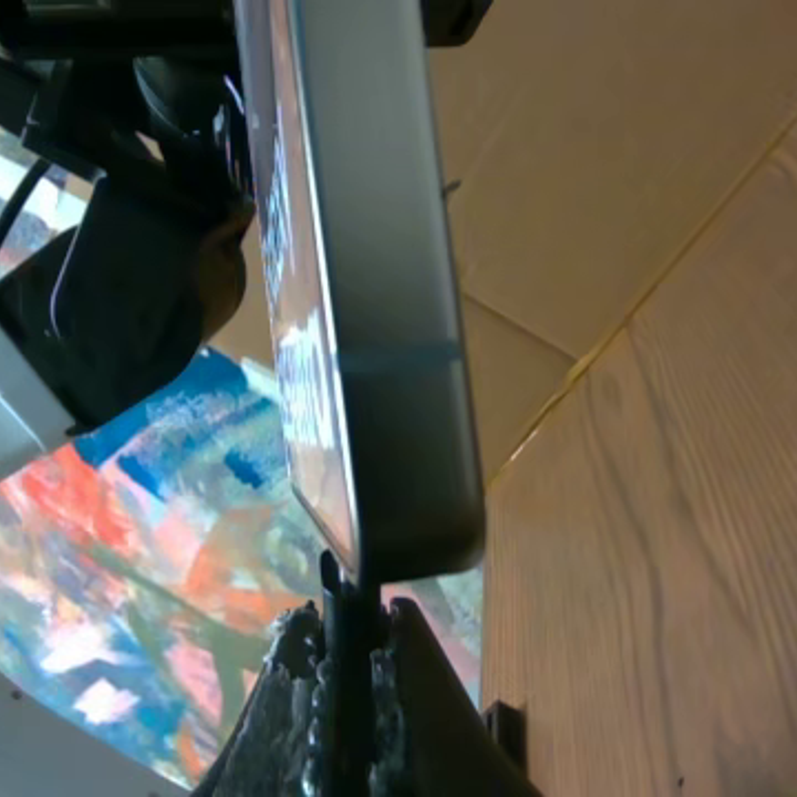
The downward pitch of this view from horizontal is 8 deg.
